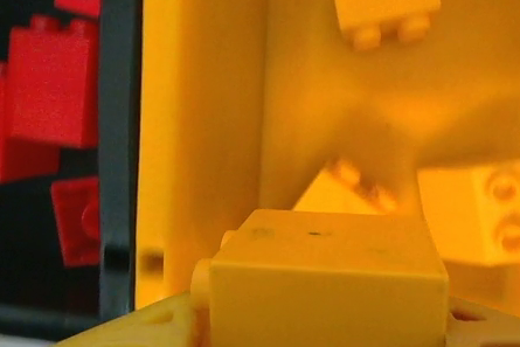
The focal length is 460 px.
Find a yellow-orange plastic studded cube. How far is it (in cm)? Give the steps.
Pixel: (475, 205)
Edge pixels: (472, 165), (483, 265)
Size in the image = √((483 - 472)² + (265 - 165)²) = 101 px
Actual size ≈ 3.3 cm
Depth = focal length × actual size / size in the image = 460 × 3.3 / 101 = 15.0 cm
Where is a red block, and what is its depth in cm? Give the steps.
Pixel: (52, 102)
Edge pixels: (52, 18), (52, 143)
Size in the image = 143 - 18 = 125 px
Actual size ≈ 4.5 cm
Depth = focal length × actual size / size in the image = 460 × 4.5 / 125 = 16.6 cm
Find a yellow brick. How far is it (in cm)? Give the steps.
Pixel: (327, 303)
Edge pixels: (210, 318), (445, 318)
Size in the image = 445 - 210 = 235 px
Actual size ≈ 3.6 cm
Depth = focal length × actual size / size in the image = 460 × 3.6 / 235 = 7.0 cm
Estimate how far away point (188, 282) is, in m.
0.120
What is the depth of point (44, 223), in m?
0.202
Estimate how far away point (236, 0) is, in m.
0.144
